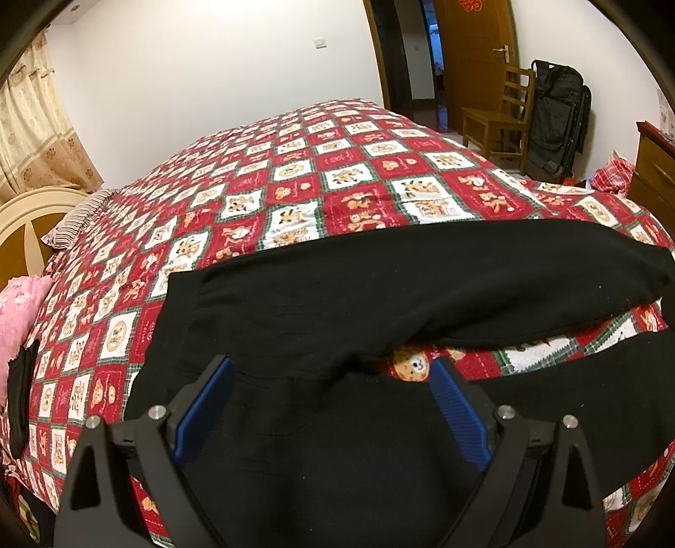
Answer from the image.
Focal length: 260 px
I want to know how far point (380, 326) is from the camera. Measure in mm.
Close to 187 millimetres.
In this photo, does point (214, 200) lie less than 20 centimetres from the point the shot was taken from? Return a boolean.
false
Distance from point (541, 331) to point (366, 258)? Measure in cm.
The distance is about 18.9 centimetres.
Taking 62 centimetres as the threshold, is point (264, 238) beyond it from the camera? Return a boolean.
false
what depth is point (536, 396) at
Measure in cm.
13.3 centimetres from the camera.
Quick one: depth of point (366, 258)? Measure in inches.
Approximately 10.5 inches.
